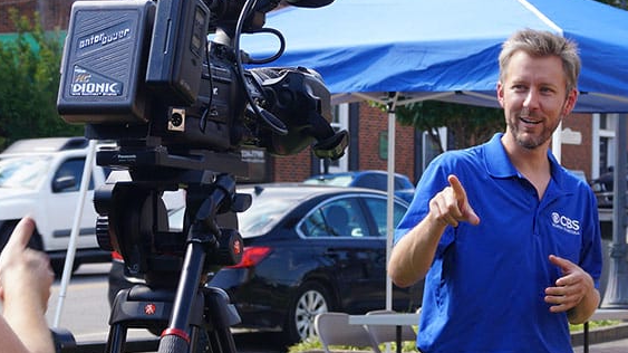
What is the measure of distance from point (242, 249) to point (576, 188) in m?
1.26

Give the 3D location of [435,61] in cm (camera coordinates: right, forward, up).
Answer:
(65, 746, 61)

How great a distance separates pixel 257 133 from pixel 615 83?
4829 mm

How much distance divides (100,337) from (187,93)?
1023 cm

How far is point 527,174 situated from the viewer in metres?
3.91

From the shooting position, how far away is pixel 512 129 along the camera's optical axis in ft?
12.7

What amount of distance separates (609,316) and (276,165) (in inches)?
720

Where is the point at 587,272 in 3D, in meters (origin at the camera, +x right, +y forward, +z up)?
(0.77, 3.95, -0.27)

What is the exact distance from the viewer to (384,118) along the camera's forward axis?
2959 centimetres

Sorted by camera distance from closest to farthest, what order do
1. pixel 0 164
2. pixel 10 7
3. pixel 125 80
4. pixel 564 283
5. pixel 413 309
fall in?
pixel 125 80
pixel 564 283
pixel 413 309
pixel 0 164
pixel 10 7

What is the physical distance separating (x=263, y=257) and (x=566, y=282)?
30.3ft

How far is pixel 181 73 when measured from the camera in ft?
8.92

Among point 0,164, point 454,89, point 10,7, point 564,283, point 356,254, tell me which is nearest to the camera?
point 564,283

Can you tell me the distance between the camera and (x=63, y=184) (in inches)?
768

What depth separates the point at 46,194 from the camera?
19.3 m

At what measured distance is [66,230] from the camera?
765 inches

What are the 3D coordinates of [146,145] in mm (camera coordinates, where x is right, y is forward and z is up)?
(-338, 2840, 62)

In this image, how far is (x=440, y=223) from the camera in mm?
3586

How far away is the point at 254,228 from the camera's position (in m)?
13.0

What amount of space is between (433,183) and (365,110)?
25.1 m

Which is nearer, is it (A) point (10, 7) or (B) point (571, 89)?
(B) point (571, 89)

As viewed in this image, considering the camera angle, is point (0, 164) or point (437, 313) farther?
point (0, 164)
